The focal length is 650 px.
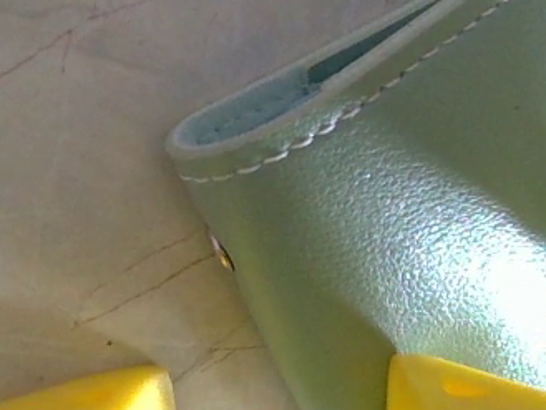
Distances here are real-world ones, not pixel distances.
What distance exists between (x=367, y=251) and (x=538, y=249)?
1.15 inches

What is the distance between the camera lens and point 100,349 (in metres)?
0.087

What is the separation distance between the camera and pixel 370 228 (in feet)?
0.267

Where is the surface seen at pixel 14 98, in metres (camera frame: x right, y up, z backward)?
(-0.028, 0.012, -0.069)

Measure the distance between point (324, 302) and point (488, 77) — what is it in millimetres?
35

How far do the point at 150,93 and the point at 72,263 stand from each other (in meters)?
0.023

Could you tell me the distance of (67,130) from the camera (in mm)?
73

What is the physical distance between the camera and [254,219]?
0.077 metres

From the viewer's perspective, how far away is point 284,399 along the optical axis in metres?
0.106

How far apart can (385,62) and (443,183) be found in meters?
0.019

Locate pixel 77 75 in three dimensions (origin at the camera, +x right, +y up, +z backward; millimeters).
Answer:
(-22, 14, -72)

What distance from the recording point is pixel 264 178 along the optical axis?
74 millimetres

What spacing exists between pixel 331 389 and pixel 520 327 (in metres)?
0.031

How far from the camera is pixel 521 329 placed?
10.1cm

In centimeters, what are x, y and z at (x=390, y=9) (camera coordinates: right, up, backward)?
(1.6, 2.7, -8.7)

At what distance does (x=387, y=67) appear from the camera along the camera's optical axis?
74 mm

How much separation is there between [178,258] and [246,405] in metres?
0.029

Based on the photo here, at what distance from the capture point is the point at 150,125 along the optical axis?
78mm
